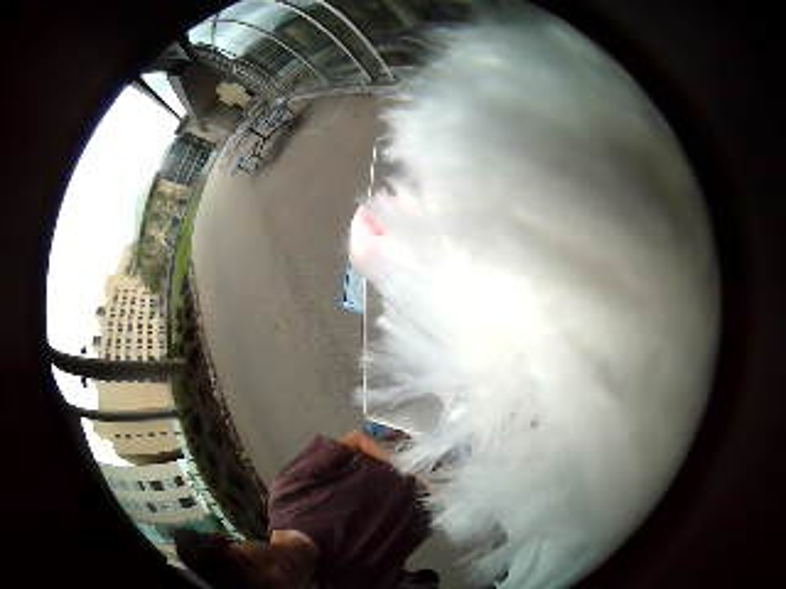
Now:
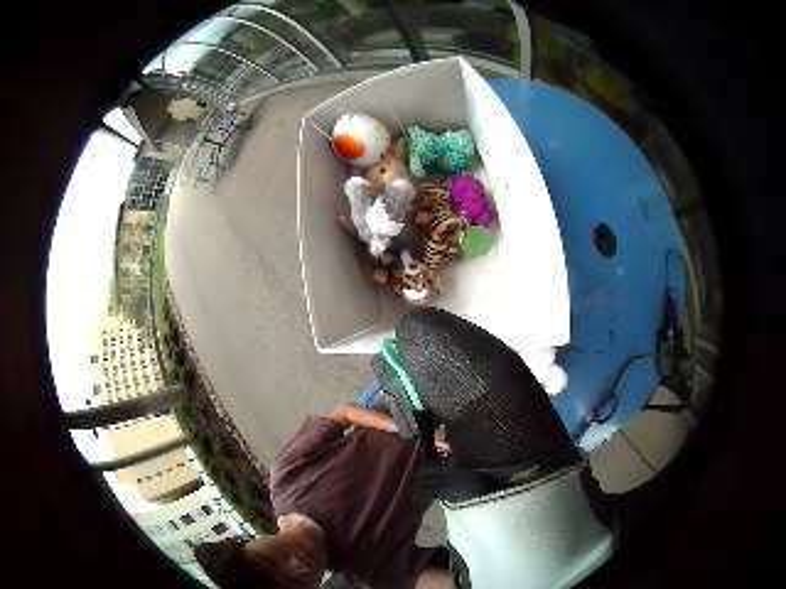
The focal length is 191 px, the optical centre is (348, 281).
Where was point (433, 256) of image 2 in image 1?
moved
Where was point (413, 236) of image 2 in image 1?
moved
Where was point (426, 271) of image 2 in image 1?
moved
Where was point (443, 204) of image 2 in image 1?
moved
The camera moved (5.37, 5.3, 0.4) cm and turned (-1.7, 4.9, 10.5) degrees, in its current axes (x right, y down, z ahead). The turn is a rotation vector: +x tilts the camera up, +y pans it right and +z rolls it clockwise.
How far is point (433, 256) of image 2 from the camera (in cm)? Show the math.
In image 1: it moved, so can't triangulate
Depth ≈ 28.4 cm
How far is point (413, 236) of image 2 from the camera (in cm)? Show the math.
In image 1: it moved, so can't triangulate
Depth ≈ 30.8 cm
